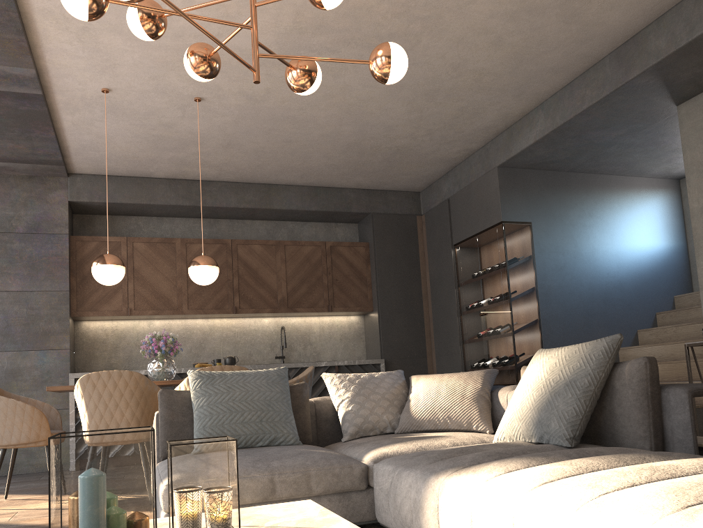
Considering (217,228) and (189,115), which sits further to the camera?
(217,228)

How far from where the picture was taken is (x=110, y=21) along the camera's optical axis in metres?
4.09

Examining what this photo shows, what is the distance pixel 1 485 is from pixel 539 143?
5605mm

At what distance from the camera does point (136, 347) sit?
6875 millimetres

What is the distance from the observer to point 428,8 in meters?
4.16

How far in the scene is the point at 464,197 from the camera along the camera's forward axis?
6.90m

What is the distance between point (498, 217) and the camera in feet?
20.5

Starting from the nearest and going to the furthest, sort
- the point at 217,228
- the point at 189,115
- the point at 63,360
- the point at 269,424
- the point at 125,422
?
the point at 269,424
the point at 125,422
the point at 189,115
the point at 63,360
the point at 217,228

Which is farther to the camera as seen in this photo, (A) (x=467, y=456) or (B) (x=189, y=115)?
(B) (x=189, y=115)

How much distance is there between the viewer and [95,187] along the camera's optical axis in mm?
6631

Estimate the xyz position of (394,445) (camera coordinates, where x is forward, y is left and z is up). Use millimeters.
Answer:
(2759, -195, -829)

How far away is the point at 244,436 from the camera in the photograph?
2877 millimetres

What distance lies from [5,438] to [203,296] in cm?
308

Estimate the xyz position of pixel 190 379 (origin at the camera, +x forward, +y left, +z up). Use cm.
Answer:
(310, 82, -59)

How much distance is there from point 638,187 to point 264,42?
453cm

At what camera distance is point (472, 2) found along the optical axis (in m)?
4.14

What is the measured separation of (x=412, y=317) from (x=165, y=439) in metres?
4.83

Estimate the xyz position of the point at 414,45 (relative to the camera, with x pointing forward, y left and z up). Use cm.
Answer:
(460, -46, 156)

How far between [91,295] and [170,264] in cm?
88

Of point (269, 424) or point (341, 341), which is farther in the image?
point (341, 341)

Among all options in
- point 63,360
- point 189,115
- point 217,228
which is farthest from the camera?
point 217,228

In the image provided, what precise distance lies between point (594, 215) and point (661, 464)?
17.7 ft

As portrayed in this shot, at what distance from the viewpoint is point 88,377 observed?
12.1ft
